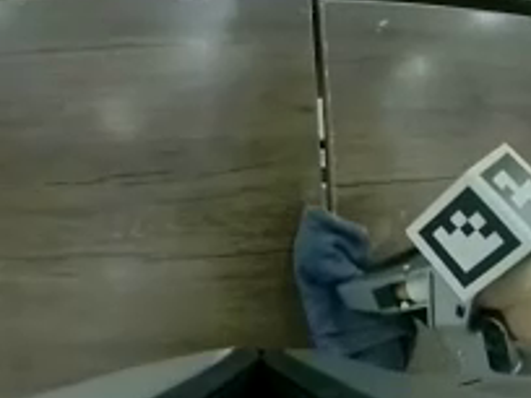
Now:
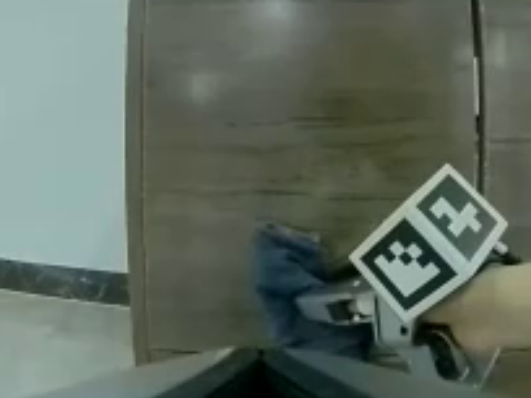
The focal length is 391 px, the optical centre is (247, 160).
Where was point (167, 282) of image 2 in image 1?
[4, 351]
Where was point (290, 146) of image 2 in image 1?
[117, 205]
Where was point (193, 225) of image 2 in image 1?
[24, 291]
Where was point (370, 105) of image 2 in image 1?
[203, 156]
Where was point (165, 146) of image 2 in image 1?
out of view
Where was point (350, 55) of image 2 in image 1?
[179, 104]
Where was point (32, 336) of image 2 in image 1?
out of view
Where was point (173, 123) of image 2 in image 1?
out of view
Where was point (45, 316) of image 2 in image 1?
out of view
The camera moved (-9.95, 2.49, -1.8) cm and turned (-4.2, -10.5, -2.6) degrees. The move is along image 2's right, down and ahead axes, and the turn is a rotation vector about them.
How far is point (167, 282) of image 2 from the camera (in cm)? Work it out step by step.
In image 1: (4, 351)
Lens distortion: too large to triangulate
Estimated depth ≈ 40.6 cm
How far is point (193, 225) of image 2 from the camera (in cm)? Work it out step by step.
In image 1: (24, 291)
Lens distortion: too large to triangulate
Estimated depth ≈ 40.2 cm
